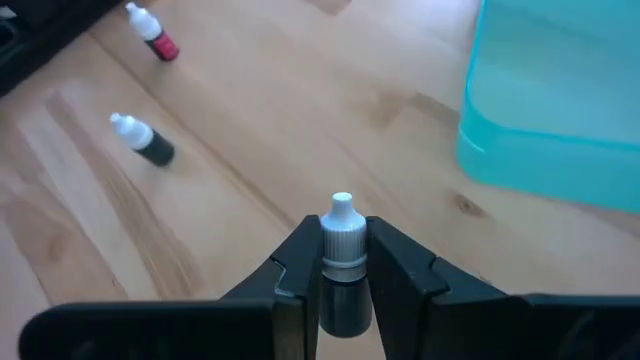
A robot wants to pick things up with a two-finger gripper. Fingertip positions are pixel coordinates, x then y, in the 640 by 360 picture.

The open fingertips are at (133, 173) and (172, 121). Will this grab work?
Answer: Yes

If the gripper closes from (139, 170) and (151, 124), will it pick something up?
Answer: Yes

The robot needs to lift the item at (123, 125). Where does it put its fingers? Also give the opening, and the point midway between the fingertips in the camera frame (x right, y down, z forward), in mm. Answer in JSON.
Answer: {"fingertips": [[131, 169], [171, 123]], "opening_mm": 40, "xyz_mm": [-113, -23, 220]}

